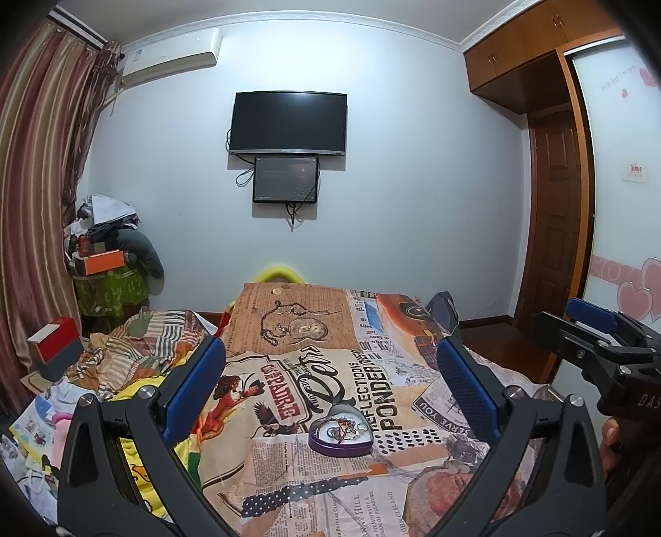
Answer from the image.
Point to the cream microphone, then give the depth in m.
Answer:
Not in this picture
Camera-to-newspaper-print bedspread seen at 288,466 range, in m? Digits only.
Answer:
0.28
